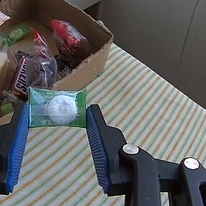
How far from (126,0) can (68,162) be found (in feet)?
1.85

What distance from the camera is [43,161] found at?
204 mm

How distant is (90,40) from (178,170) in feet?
0.74

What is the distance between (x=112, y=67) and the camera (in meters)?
0.29

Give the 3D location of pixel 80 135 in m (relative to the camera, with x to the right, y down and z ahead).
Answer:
(-0.024, 0.036, 0.230)

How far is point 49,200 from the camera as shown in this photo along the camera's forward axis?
0.18m

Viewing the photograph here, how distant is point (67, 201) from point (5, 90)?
13.5 centimetres

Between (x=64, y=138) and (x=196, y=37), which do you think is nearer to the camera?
(x=64, y=138)

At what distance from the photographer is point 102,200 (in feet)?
0.65

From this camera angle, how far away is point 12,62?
221 millimetres

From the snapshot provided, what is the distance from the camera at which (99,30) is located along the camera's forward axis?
9.70 inches

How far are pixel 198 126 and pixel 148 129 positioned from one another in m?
0.08

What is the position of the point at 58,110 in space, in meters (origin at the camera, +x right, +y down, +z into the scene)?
(-0.026, 0.005, 0.122)

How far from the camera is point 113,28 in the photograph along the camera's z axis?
0.71 m

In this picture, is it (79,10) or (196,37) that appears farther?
(196,37)

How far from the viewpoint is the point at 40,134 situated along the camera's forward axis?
8.59 inches

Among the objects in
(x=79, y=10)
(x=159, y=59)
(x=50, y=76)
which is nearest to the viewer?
(x=50, y=76)

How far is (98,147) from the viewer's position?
9.3 centimetres

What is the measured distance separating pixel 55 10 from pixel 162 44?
44.0 cm

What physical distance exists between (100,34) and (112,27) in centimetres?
49.9

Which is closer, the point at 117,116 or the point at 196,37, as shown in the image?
the point at 117,116

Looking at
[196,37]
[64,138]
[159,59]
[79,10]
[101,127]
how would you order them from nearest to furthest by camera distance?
[101,127] < [64,138] < [79,10] < [196,37] < [159,59]

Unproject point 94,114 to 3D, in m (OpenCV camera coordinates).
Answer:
(-0.005, 0.006, 0.109)
